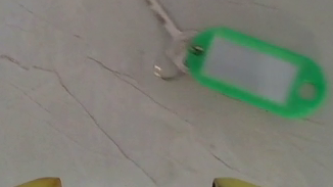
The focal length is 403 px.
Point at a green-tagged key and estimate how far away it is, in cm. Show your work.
Position in the image: (257, 69)
Opposite edges: (215, 91), (240, 32)
Size in pixels = sqrt((240 - 215)^2 + (91 - 32)^2) = 64 px
Real size: about 2.3 cm
Distance = focal length * real size / size in pixels = 403 * 2.3 / 64 = 14.5 cm
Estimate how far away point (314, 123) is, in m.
0.138
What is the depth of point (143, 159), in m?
0.154
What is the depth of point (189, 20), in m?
0.150
